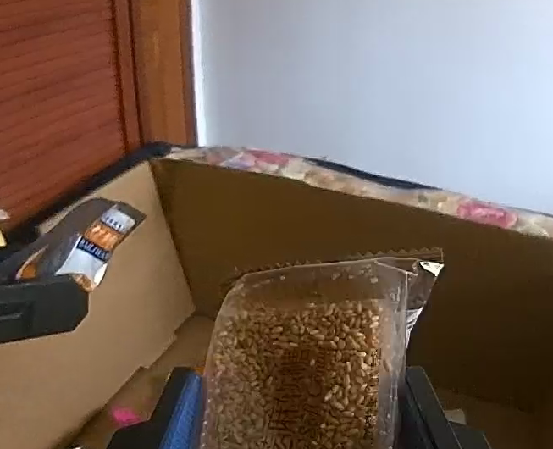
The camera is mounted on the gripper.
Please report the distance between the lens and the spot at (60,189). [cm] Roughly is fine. 100 cm.
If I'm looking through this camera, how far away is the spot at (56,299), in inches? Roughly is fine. 6 in.
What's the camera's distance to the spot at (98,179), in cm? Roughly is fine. 105 cm.
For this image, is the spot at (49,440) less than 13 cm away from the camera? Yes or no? No.
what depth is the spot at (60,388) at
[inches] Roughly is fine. 11 in.
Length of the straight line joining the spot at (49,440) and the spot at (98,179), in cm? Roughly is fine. 85 cm.
